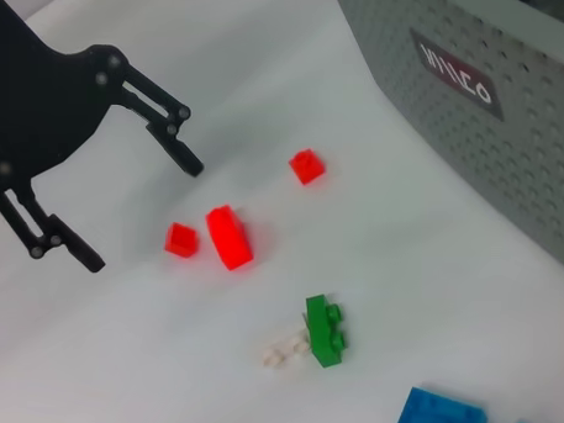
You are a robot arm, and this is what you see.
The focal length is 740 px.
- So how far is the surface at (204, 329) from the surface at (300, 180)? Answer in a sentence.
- The surface at (204, 329) and the surface at (300, 180) are 10.2 centimeters apart.
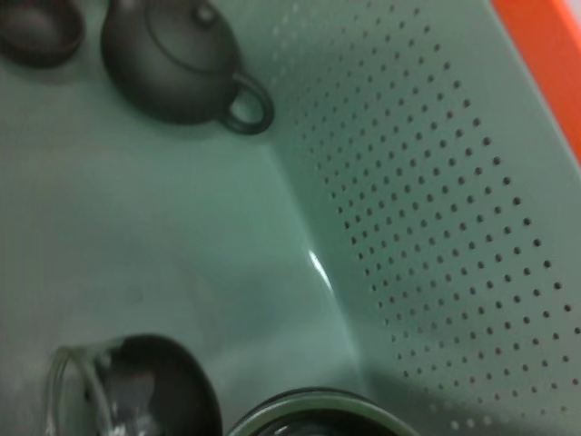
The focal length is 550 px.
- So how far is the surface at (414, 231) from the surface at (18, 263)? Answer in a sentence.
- The surface at (414, 231) and the surface at (18, 263) are 18.8 centimeters apart.
